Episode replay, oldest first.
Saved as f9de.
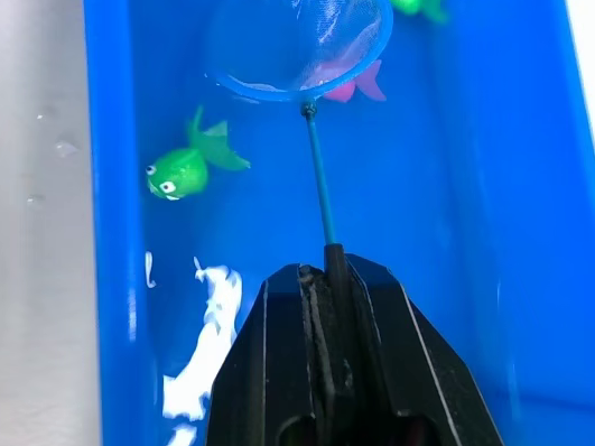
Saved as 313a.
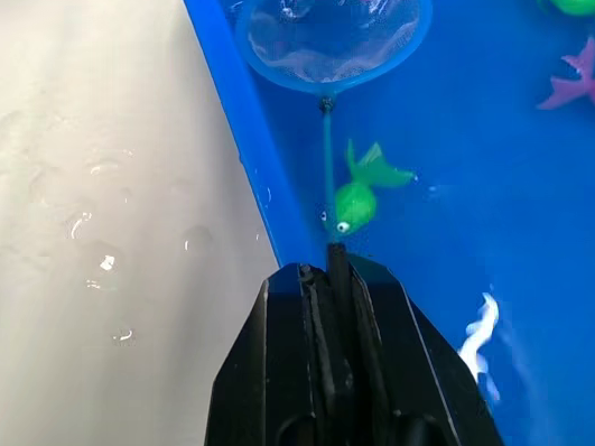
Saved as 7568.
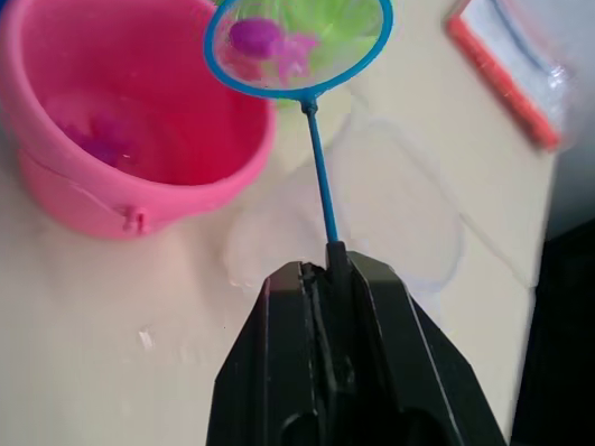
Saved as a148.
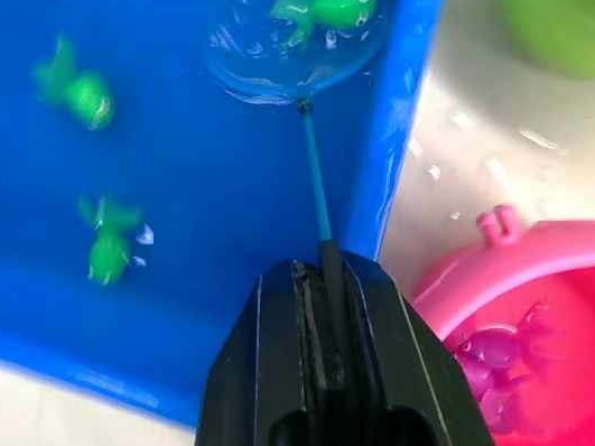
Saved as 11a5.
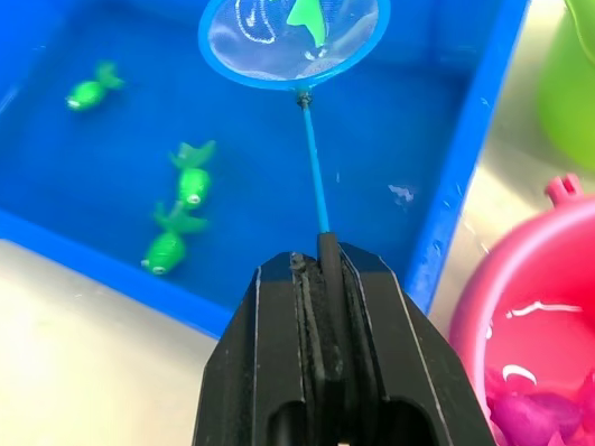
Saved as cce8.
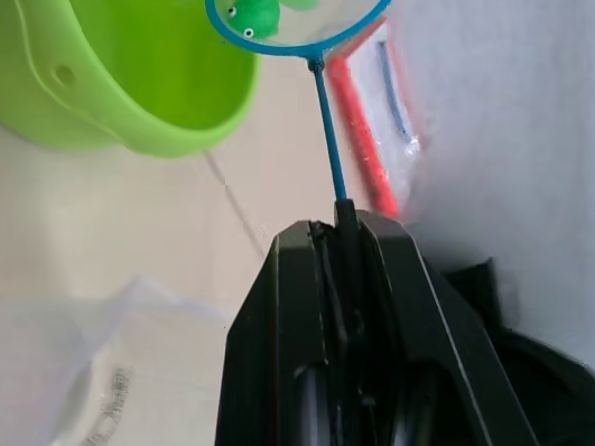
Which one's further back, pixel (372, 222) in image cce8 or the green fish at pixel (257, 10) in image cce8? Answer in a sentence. Comparing pixel (372, 222) in image cce8 with the green fish at pixel (257, 10) in image cce8, the object at greater depth is the green fish at pixel (257, 10) in image cce8.
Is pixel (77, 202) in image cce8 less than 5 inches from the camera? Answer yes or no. No.
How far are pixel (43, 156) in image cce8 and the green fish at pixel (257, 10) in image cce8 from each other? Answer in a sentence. The segment joining pixel (43, 156) in image cce8 and the green fish at pixel (257, 10) in image cce8 has a length of 5.2 inches.
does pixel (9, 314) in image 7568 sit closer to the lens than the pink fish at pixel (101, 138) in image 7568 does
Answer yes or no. Yes.
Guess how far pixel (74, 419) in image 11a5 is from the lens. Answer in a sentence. The camera's distance to pixel (74, 419) in image 11a5 comes out to 8.2 inches.
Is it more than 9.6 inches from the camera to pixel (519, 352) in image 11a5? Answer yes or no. No.
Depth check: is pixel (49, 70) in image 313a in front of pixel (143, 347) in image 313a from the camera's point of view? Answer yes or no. No.
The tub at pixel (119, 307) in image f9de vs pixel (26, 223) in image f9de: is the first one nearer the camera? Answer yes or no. Yes.
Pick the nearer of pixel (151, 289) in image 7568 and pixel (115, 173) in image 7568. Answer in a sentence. The nearer to the camera, of pixel (151, 289) in image 7568 and pixel (115, 173) in image 7568, is pixel (115, 173) in image 7568.
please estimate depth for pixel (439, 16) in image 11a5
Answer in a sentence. Relative to the camera, pixel (439, 16) in image 11a5 sits at a depth of 8.1 inches.
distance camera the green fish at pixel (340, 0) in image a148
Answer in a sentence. The distance from the camera to the green fish at pixel (340, 0) in image a148 is 5.9 inches.
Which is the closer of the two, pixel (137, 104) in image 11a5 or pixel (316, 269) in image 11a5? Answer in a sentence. In the depth comparison of pixel (137, 104) in image 11a5 and pixel (316, 269) in image 11a5, the closer one is pixel (316, 269) in image 11a5.
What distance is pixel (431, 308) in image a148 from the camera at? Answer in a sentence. From the lens, pixel (431, 308) in image a148 is about 4.1 inches away.
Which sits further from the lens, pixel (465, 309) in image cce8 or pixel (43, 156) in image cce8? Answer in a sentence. Of the pair pixel (43, 156) in image cce8 and pixel (465, 309) in image cce8, the one farther out is pixel (43, 156) in image cce8.
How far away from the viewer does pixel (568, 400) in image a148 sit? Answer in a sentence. In camera coordinates, pixel (568, 400) in image a148 has a depth of 6.5 inches.
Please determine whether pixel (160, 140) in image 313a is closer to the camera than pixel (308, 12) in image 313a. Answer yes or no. No.
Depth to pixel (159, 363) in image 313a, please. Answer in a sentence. The range from the camera to pixel (159, 363) in image 313a is 7.1 inches.
